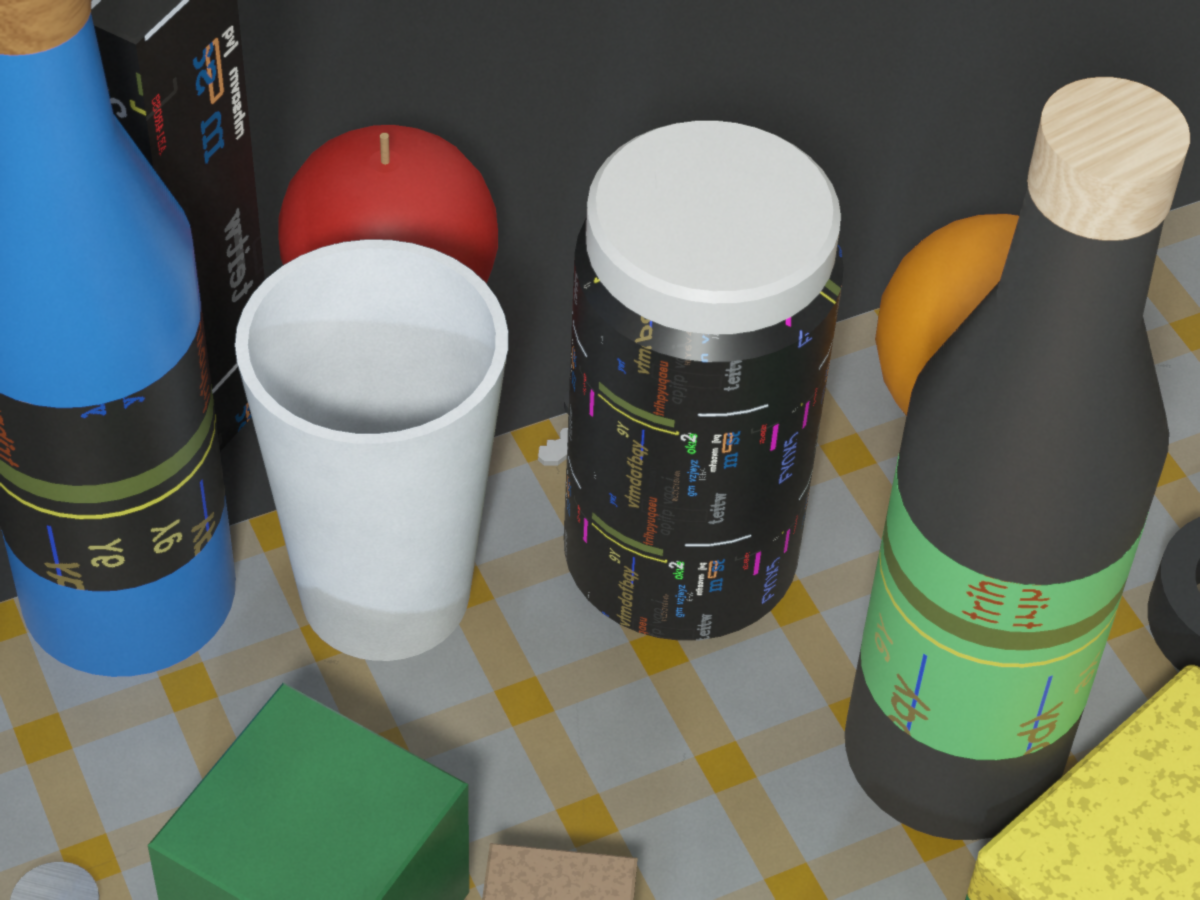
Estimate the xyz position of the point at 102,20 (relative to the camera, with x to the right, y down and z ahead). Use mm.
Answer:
(-120, -104, 623)

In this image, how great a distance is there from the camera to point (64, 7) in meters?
0.546

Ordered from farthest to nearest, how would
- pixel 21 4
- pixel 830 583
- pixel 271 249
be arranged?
1. pixel 271 249
2. pixel 830 583
3. pixel 21 4

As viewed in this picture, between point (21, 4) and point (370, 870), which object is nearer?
point (21, 4)

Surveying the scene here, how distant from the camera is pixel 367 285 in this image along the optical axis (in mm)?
671

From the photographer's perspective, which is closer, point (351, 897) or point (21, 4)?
point (21, 4)

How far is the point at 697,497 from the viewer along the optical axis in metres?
0.662

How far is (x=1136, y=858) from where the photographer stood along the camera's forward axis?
2.126 ft

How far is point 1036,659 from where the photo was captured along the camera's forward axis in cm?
61.7

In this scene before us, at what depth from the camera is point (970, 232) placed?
735mm

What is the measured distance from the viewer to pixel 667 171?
633 mm

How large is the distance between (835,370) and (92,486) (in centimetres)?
24.7

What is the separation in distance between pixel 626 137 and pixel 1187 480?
8.50 inches

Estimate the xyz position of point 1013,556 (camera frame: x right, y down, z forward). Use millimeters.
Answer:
(94, 24, 586)

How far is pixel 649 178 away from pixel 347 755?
0.159 m

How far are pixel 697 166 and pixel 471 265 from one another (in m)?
0.137

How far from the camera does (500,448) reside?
2.496 ft

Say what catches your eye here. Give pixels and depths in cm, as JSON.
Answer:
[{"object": "bottle", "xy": [1022, 484], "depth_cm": 57.1}, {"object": "cup", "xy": [383, 492], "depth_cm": 64.0}]
